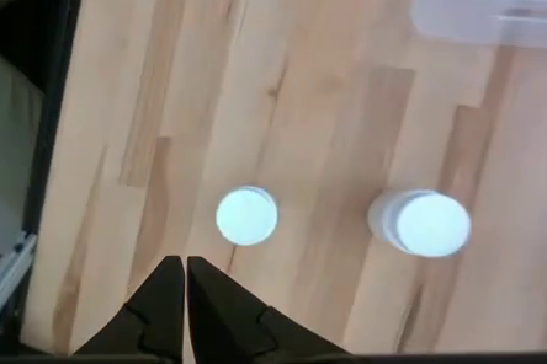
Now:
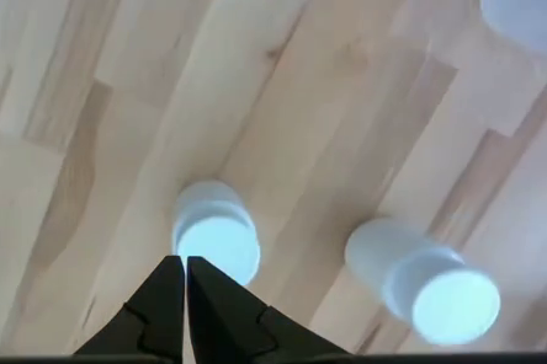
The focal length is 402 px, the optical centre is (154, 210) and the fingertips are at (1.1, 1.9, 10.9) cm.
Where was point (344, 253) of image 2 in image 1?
[368, 224]
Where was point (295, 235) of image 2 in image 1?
[324, 215]
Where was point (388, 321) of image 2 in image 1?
[430, 273]
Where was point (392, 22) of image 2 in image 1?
[354, 52]
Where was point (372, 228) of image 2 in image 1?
[385, 199]
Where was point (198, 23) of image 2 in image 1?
[219, 86]
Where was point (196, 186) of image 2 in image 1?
[236, 193]
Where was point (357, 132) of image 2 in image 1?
[351, 130]
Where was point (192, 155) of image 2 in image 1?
[232, 172]
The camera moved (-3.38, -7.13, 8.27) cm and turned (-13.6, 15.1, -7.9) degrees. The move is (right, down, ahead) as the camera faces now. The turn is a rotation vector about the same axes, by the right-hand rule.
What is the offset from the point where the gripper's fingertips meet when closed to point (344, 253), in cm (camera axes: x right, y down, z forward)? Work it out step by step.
Match in image 1: (368, 224)
Lens distortion: small
Without the rotation = (368, 224) rotated by (13.6, -15.1, 7.9) degrees = (251, 151)
Disparity in y = 151 - 253 = -102 px
Pixels from centre = 151 - 210 = -59 px
Depth = (focal length × move down - pixels from centre × move ahead) / disparity = (402 × (-7.13) - (-59) × 8.27) / (-102) = (-2866.26 - (-487.93)) / (-102) = -2378.33 / (-102) = 23.3 cm
Right of the camera = (x - centre x) × depth / focal length = (344 - 154) × 23.3 / 402 = 11.0 cm
Down from the camera = (y - centre y) × depth / focal length = (253 - 210) × 23.3 / 402 = 2.5 cm
Offset = (right, down, depth) - fingertips = (11.0, 2.5, 23.3) - (1.1, 1.9, 10.9) = (9.9, 0.6, 12.4) cm
Is that point where the fingertips would close? no
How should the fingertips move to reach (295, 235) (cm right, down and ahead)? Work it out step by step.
Match in image 1: (324, 215)
Lens distortion: small
Without the rotation = (324, 215) rotated by (13.6, -15.1, 7.9) degrees = (215, 136)
Disparity in y = 136 - 235 = -99 px
Pixels from centre = 136 - 210 = -74 px
Depth = (focal length × move down - pixels from centre × move ahead) / disparity = (402 × (-7.13) - (-74) × 8.27) / (-99) = (-2866.26 - (-611.98)) / (-99) = -2254.28 / (-99) = 22.8 cm
Right of the camera = (x - centre x) × depth / focal length = (295 - 154) × 22.8 / 402 = 8.0 cm
Down from the camera = (y - centre y) × depth / focal length = (235 - 210) × 22.8 / 402 = 1.4 cm
Offset = (right, down, depth) - fingertips = (8.0, 1.4, 22.8) - (1.1, 1.9, 10.9) = (6.9, -0.5, 11.9) cm
Is that point where the fingertips would close? no
